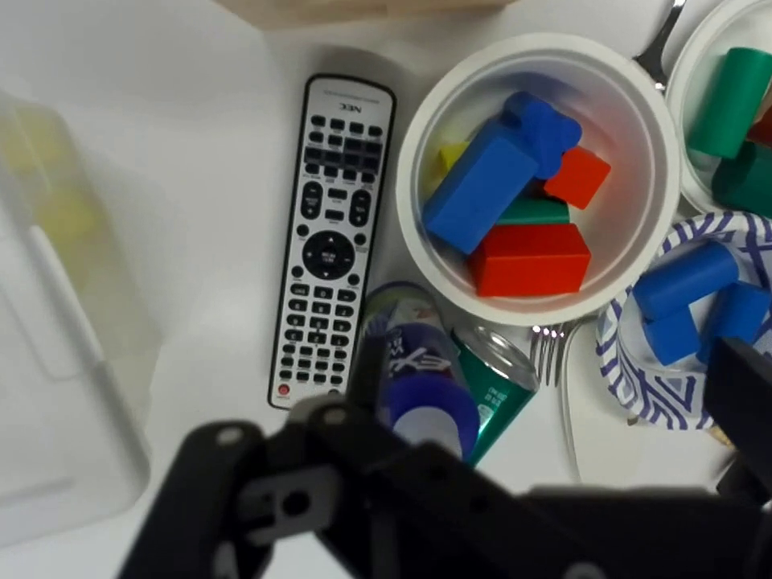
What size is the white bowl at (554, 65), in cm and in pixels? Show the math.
Real span ≈ 15.4 cm
Edge pixels: (464, 310), (609, 49)
Apparent span = √((609 − 464)² + (310 − 49)²) = 299 px
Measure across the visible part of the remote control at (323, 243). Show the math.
Real span ≈ 4.8 cm
Edge pixels: (288, 238), (370, 250)
Apparent span = √((370 − 288)² + (250 − 238)²) = 83 px
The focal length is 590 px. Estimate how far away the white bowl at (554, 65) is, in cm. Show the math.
Distance from the camera = focal length × real span ÷ apparent span = 590 × 15.4 ÷ 299 = 30.4 cm
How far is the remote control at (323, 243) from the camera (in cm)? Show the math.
Distance from the camera = focal length × real span ÷ apparent span = 590 × 4.8 ÷ 83 = 34.1 cm
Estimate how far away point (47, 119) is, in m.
0.311
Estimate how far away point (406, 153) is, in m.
0.299
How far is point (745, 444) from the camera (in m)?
0.140
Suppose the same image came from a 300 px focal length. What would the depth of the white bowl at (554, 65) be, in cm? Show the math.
Distance from the camera = focal length × real span ÷ apparent span = 300 × 15.4 ÷ 299 = 15.5 cm
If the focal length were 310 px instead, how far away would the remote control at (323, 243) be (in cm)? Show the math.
Distance from the camera = focal length × real span ÷ apparent span = 310 × 4.8 ÷ 83 = 17.9 cm
